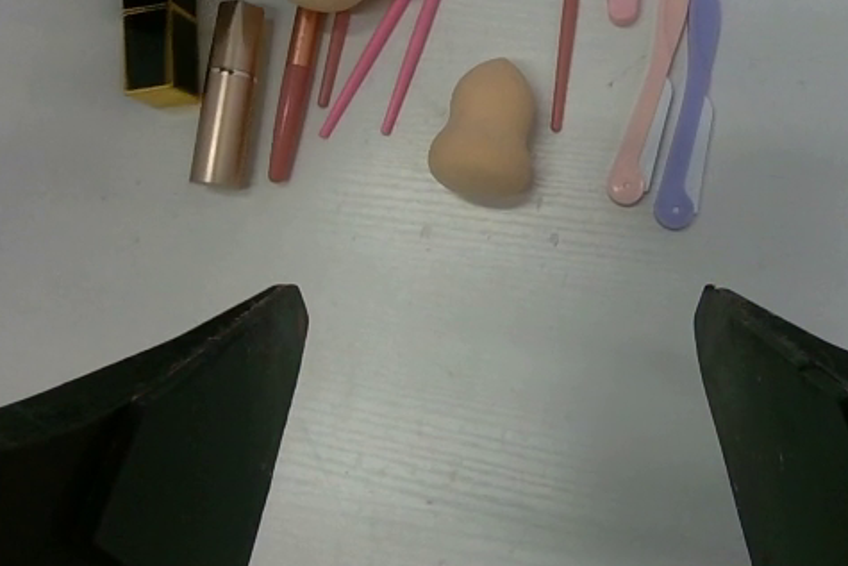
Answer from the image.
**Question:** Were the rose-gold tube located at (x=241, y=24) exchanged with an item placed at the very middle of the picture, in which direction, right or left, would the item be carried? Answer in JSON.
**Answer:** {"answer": "left"}

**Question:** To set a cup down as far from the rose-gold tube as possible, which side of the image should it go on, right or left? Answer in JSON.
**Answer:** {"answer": "right"}

